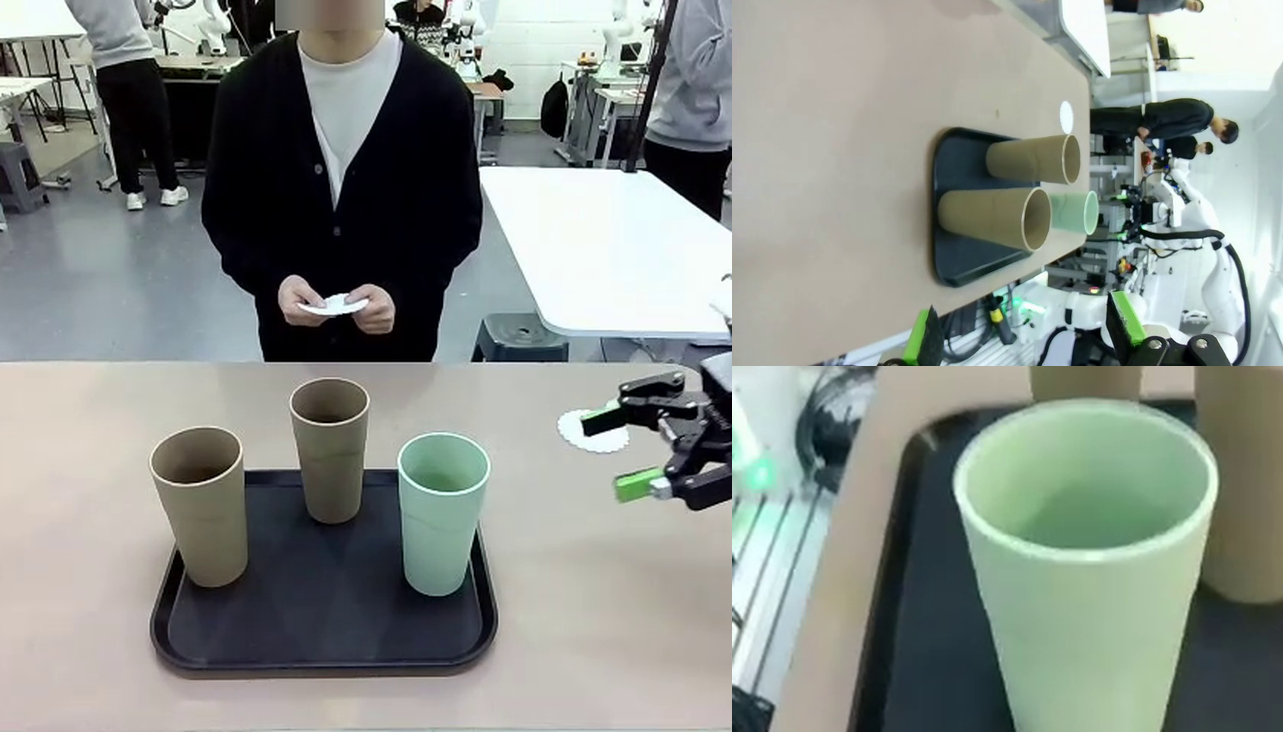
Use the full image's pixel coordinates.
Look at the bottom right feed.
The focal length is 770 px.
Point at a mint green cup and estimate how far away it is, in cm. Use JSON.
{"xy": [1087, 586], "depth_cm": 22.9}
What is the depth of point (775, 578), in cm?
68.0
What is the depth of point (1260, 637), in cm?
39.5
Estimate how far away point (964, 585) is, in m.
0.446
